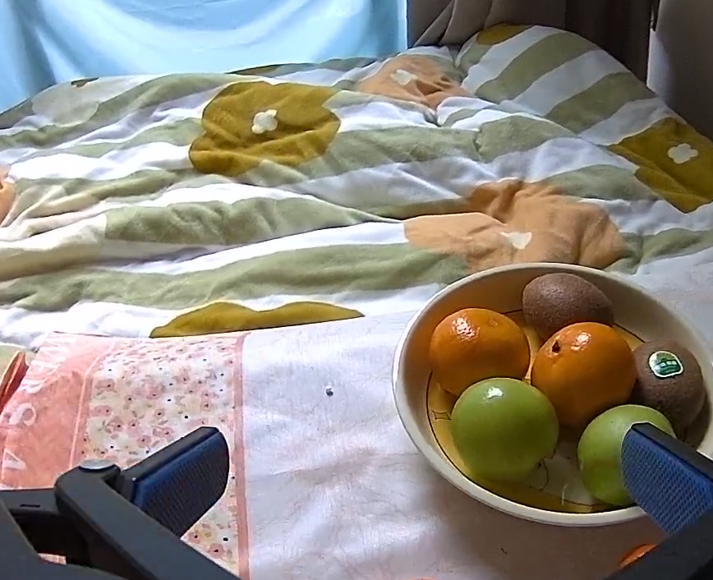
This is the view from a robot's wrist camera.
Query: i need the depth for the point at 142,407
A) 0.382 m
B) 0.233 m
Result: A) 0.382 m
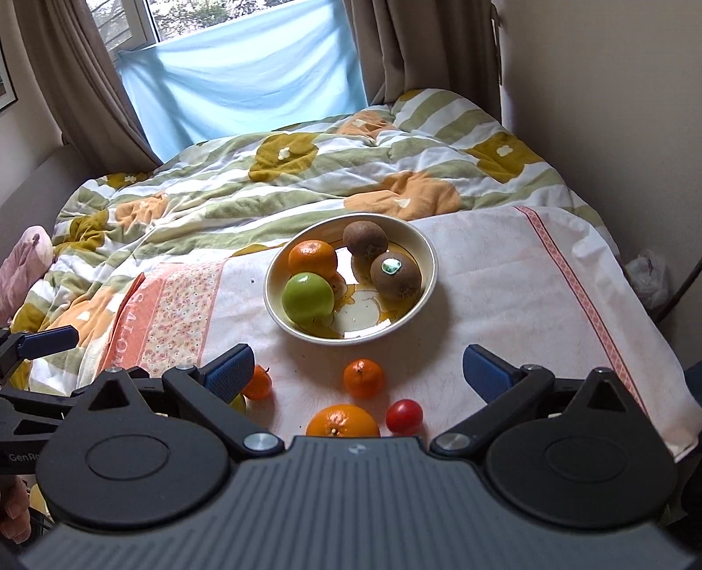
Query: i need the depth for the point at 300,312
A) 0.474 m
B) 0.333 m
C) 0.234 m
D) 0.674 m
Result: B) 0.333 m
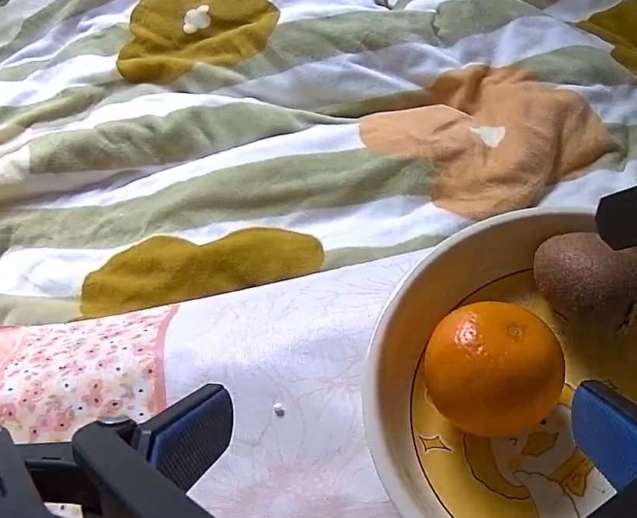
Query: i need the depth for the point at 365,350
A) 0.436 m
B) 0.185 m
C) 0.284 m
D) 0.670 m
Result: C) 0.284 m
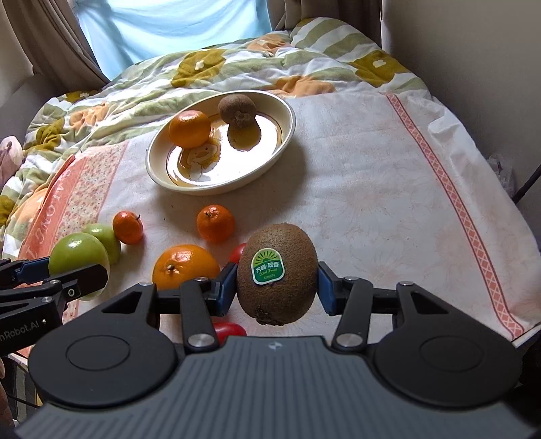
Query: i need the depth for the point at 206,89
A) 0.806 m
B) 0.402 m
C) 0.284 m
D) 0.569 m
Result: A) 0.806 m
